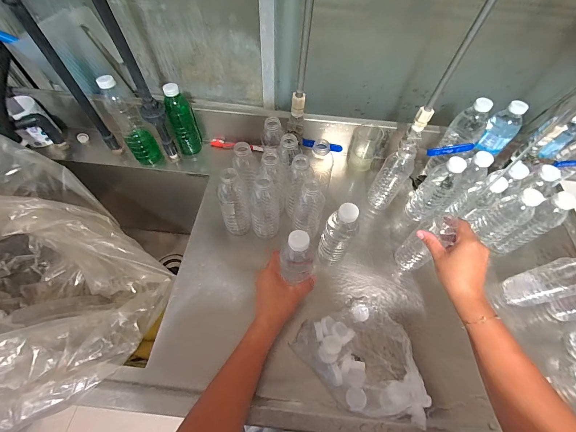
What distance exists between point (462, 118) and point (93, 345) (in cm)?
84.4

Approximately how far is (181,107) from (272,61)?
0.236m

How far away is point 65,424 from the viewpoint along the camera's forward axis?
41.43 inches

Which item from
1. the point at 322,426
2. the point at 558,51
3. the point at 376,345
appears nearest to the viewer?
the point at 322,426

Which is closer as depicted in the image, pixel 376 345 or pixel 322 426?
pixel 322 426

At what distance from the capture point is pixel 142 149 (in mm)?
673

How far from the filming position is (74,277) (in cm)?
59.0

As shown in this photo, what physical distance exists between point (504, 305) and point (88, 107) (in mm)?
955

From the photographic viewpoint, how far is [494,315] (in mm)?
371

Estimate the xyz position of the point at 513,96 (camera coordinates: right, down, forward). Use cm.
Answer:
(53.1, -28.2, 63.8)

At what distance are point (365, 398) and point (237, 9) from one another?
797 millimetres

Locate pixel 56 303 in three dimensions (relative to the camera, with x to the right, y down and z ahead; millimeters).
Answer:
(-431, 163, 504)

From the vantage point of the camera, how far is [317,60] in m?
0.657

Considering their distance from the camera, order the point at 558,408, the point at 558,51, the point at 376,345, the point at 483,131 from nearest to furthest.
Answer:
the point at 558,408
the point at 376,345
the point at 483,131
the point at 558,51

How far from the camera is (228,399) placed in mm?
356

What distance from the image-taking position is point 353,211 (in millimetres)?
427

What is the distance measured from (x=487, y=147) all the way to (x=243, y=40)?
606mm

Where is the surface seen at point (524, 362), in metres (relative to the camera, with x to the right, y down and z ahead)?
(0.294, 0.182, 0.336)

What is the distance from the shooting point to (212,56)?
0.687 meters

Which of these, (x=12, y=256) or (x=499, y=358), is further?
(x=12, y=256)

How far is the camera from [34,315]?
1.561ft

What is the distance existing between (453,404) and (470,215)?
1.124 feet

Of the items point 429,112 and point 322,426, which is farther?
point 429,112
